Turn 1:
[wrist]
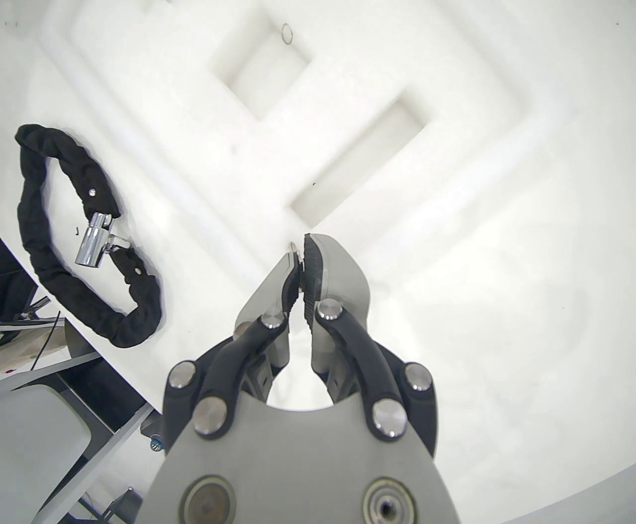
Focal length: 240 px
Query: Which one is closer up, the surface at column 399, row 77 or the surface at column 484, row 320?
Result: surface at column 399, row 77
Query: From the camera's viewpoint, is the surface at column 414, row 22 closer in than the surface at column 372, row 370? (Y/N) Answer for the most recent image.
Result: N
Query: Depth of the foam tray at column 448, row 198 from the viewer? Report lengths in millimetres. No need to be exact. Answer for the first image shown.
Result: 143
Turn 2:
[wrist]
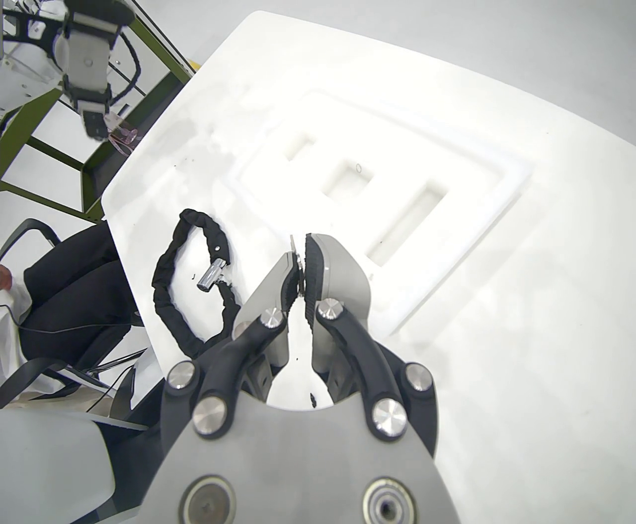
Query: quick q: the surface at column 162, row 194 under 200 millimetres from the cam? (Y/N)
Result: N
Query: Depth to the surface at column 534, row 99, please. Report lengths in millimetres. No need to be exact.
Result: 239
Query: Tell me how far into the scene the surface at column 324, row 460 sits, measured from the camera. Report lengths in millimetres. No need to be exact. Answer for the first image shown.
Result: 51
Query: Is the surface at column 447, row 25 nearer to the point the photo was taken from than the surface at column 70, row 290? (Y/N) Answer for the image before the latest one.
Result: Y
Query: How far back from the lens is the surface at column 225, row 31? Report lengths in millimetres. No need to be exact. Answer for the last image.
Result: 1720
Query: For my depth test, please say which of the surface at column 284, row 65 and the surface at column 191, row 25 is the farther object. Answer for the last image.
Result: surface at column 191, row 25
